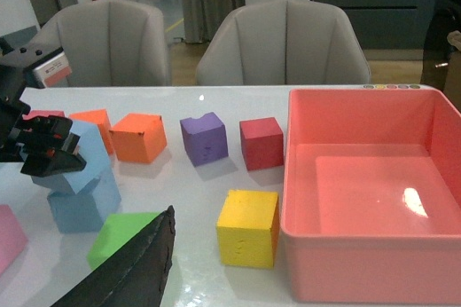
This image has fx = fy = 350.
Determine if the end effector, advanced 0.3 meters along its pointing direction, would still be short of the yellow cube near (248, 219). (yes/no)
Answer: no
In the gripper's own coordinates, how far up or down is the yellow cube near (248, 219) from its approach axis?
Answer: down by 19.8 centimeters
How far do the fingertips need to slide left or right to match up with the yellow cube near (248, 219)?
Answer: left by 4.1 centimeters
